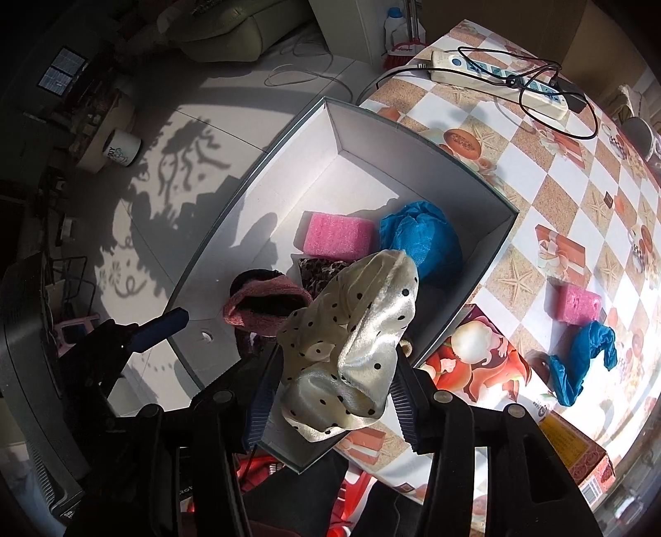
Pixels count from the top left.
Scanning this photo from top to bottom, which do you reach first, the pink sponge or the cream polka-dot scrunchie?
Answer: the pink sponge
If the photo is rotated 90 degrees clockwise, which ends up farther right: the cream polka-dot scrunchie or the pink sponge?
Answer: the pink sponge
